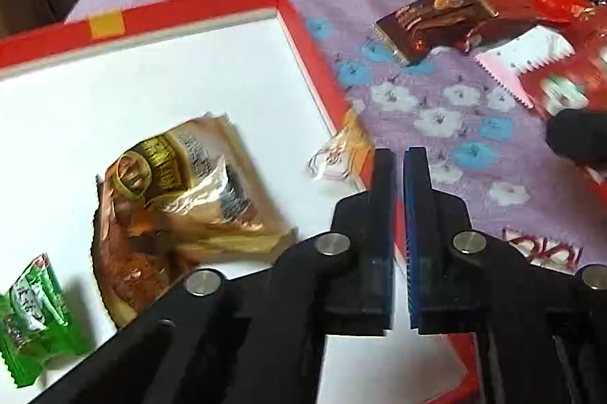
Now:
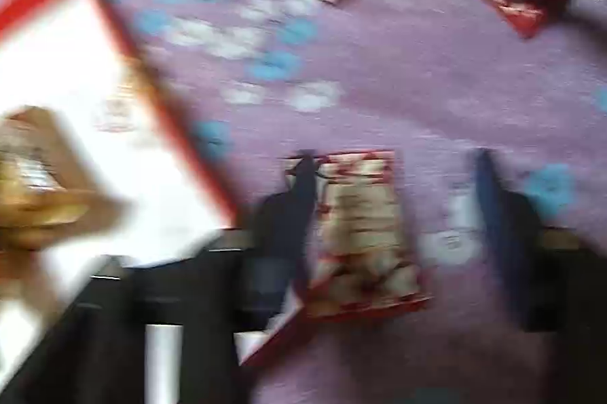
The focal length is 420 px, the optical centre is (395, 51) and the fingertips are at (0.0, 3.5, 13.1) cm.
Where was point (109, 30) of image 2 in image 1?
[312, 69]
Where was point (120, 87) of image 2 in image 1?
[341, 138]
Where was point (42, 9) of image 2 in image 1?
[231, 17]
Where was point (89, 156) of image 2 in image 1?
[274, 187]
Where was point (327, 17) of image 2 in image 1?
[526, 122]
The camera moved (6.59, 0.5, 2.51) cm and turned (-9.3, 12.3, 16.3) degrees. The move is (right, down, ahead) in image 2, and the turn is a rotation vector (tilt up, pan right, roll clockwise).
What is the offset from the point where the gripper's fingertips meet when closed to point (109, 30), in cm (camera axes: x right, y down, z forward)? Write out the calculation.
Match in image 1: (312, 69)
Lens distortion: too large to triangulate
Depth ≈ 18.5 cm
Right of the camera ≈ -15.1 cm
Down from the camera ≈ -1.1 cm
Offset = (right, down, depth) − fingertips = (-15.1, -1.1, 18.5) − (0.0, 3.5, 13.1) = (-15.1, -4.6, 5.4) cm
Would the fingertips close on that exact spot? no
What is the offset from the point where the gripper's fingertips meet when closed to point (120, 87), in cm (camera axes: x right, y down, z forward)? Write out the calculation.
Match in image 1: (341, 138)
Lens distortion: too large to triangulate
Depth ≈ 15.9 cm
Right of the camera ≈ -12.4 cm
Down from the camera ≈ 1.6 cm
Offset = (right, down, depth) − fingertips = (-12.4, 1.6, 15.9) − (0.0, 3.5, 13.1) = (-12.4, -1.9, 2.8) cm
Would the fingertips close on that exact spot? no
